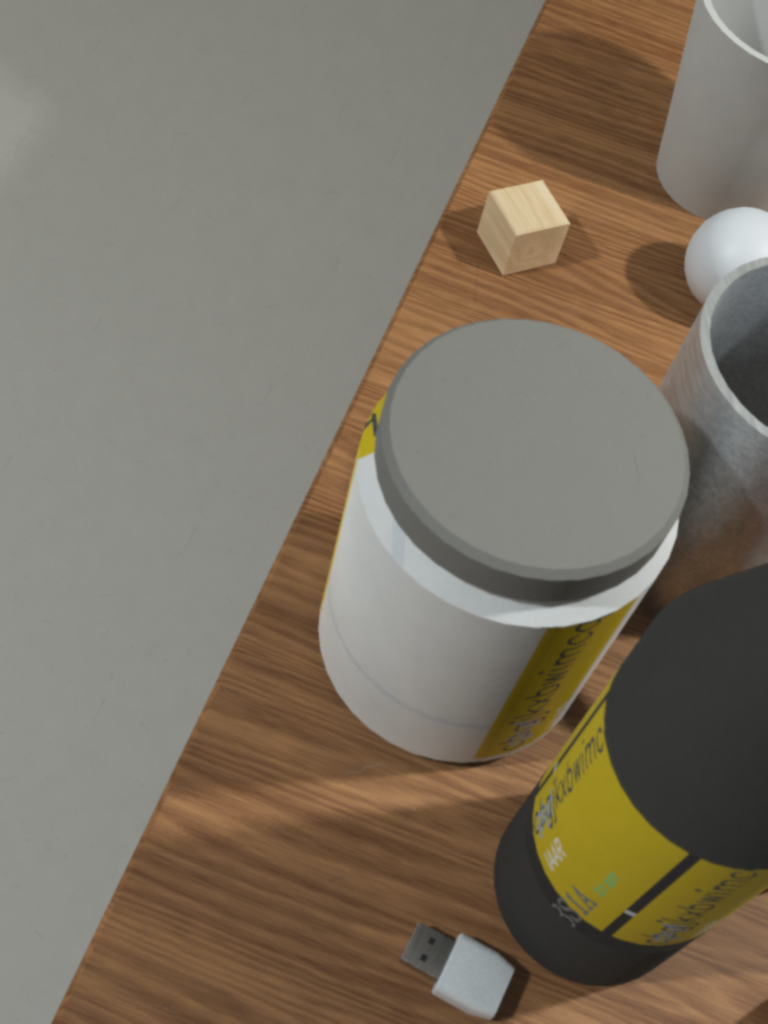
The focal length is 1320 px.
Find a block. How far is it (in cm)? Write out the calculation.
Pixel: (522, 227)
Edges: (480, 237), (565, 216)
Size in the image = sqrt((565 - 480)^2 + (237 - 216)^2) = 88 px
Actual size: about 3.6 cm
Distance = focal length * actual size / size in the image = 1320 * 3.6 / 88 = 54.0 cm
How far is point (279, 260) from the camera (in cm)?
134.6
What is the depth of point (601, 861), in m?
0.32
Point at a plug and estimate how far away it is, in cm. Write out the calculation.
Pixel: (459, 970)
Edges: (409, 942), (503, 994)
Size in the image = sqrt((503 - 409)^2 + (994 - 942)^2) = 107 px
Actual size: about 3.0 cm
Distance = focal length * actual size / size in the image = 1320 * 3.0 / 107 = 37.0 cm
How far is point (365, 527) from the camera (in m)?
0.34
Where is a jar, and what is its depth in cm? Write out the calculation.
Pixel: (497, 535)
Edges: (357, 454), (625, 623)
Size in the image = sqrt((625 - 357)^2 + (623 - 454)^2) = 317 px
Actual size: about 8.4 cm
Distance = focal length * actual size / size in the image = 1320 * 8.4 / 317 = 35.0 cm
